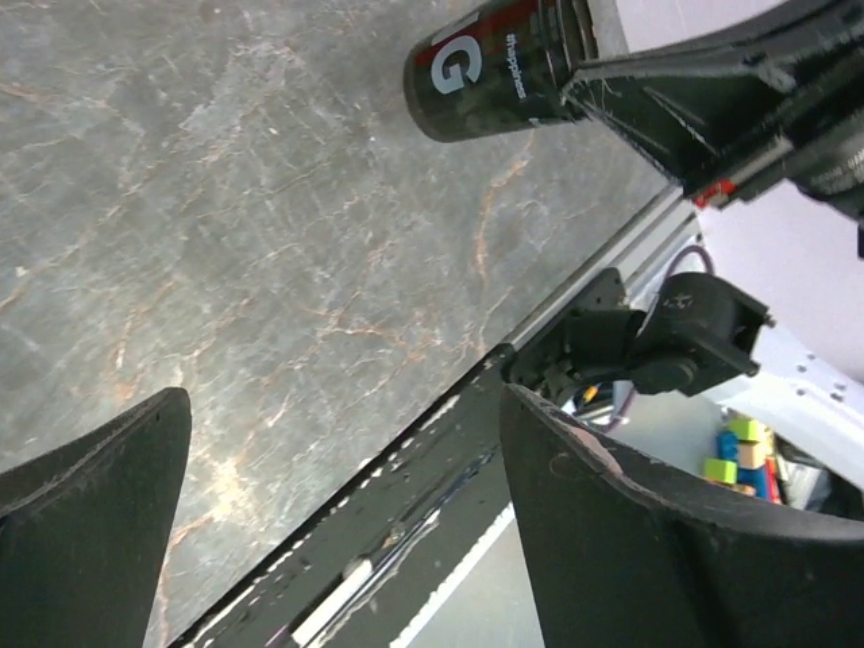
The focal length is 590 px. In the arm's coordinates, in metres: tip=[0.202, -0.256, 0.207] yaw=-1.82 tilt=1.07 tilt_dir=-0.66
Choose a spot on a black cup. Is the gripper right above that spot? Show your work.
Black cup: at (489, 70)
Where the gripper would land: (121, 377)
Error right in the image ≈ 0.170 m
Error up in the image ≈ 0.173 m
Image right, in the arm's axes = (cos(yaw), sin(yaw)) = (cos(-1.82), sin(-1.82)) = (-0.247, -0.969)
Image up, in the arm's axes = (-sin(yaw), cos(yaw)) = (0.969, -0.247)
Move = error right × image right + error up × image up = 0.170 × (-0.247, -0.969) + 0.173 × (0.969, -0.247) = (0.126, -0.207) m
Target = tip + move = (0.202, -0.256) + (0.126, -0.207) = (0.328, -0.463) m
Length of the move = √(0.126² + (-0.207)²) = 0.242 m
Lined up (within 0.02 m)? 0.242 ≥ 0.02, so no
